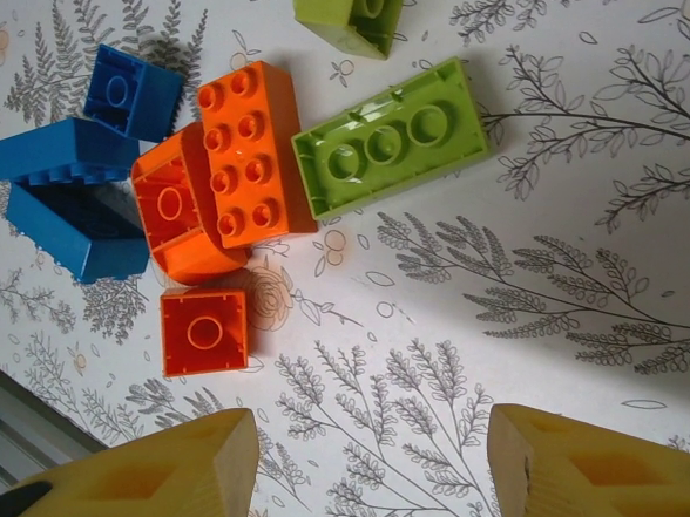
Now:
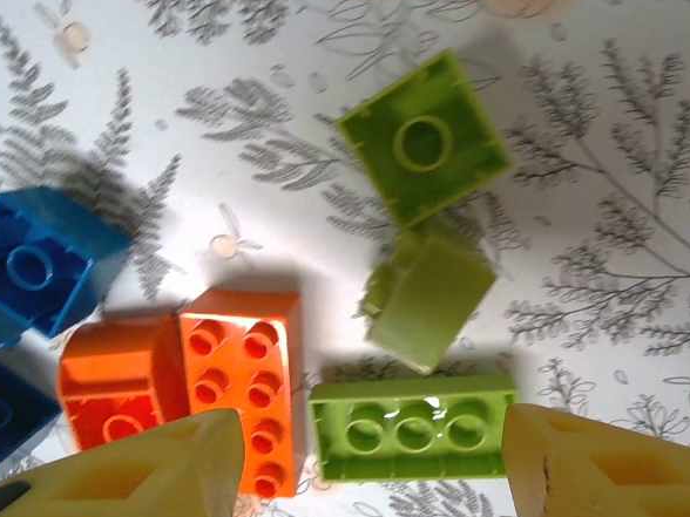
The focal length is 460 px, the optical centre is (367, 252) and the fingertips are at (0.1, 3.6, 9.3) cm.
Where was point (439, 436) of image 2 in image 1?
[406, 141]
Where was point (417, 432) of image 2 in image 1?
[386, 142]
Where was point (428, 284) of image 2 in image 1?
out of view
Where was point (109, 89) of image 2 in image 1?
out of view
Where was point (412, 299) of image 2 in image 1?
out of view
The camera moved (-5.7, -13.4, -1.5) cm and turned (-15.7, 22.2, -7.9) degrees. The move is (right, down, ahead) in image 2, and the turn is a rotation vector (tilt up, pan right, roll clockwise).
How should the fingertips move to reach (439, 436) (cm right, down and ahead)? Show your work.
Match in image 1: (406, 141)
Lens distortion: small
Without the rotation = (406, 141) rotated by (15.7, -22.2, 7.9) degrees = (244, -20)
Disparity in y = -20 - 436 = -456 px
Pixels from centre = -20 - 252 = -272 px
Depth = (focal length · move down - pixels from centre · move ahead) / disparity = (460 · (-13.4) - (-272) · (-1.5)) / (-456) = (-6164 - 408) / (-456) = -6572 / (-456) = 14.4 cm
Right of the camera = (x - centre x) · depth / focal length = (439 - 367) · 14.4 / 460 = 2.3 cm
Down from the camera = (y - centre y) · depth / focal length = (436 - 252) · 14.4 / 460 = 5.8 cm
From the fingertips = (right, down, depth) - fingertips = (2.3, 5.8, 14.4) - (0.1, 3.6, 9.3) = (2.2, 2.2, 5.1) cm
Between the fingers? no
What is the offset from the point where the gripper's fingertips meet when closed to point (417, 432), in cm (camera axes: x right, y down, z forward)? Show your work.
Match in image 1: (386, 142)
Lens distortion: small
Without the rotation = (386, 142) rotated by (15.7, -22.2, 7.9) degrees = (220, -26)
Disparity in y = -26 - 432 = -458 px
Pixels from centre = -26 - 252 = -278 px
Depth = (focal length · move down - pixels from centre · move ahead) / disparity = (460 · (-13.4) - (-278) · (-1.5)) / (-458) = (-6164 - 417) / (-458) = -6581 / (-458) = 14.4 cm
Right of the camera = (x - centre x) · depth / focal length = (417 - 367) · 14.4 / 460 = 1.6 cm
Down from the camera = (y - centre y) · depth / focal length = (432 - 252) · 14.4 / 460 = 5.6 cm
From the fingertips = (right, down, depth) - fingertips = (1.6, 5.6, 14.4) - (0.1, 3.6, 9.3) = (1.5, 2.0, 5.1) cm
Between the fingers? no
